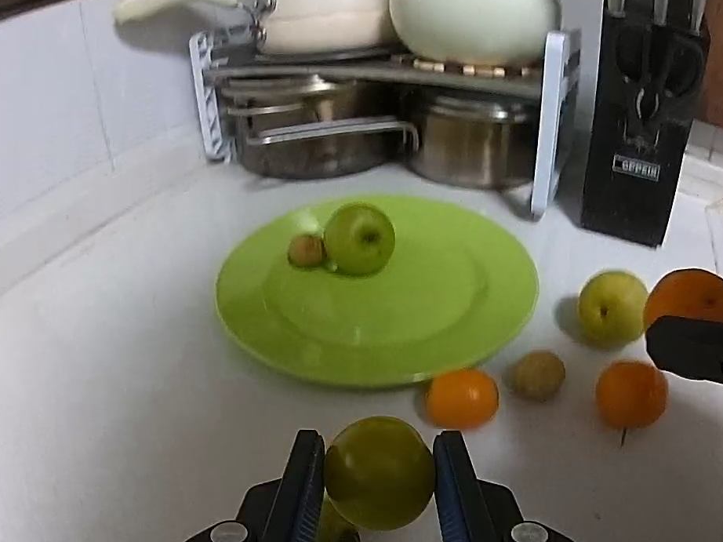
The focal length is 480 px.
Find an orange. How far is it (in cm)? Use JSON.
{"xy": [463, 399], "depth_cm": 23.1}
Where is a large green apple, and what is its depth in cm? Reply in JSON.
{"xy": [359, 237], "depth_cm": 32.4}
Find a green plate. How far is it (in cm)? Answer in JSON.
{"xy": [455, 289], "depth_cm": 33.2}
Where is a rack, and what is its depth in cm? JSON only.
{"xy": [224, 56], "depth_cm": 48.5}
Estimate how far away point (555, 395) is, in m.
0.260
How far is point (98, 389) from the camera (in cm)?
27.1
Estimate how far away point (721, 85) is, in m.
0.379
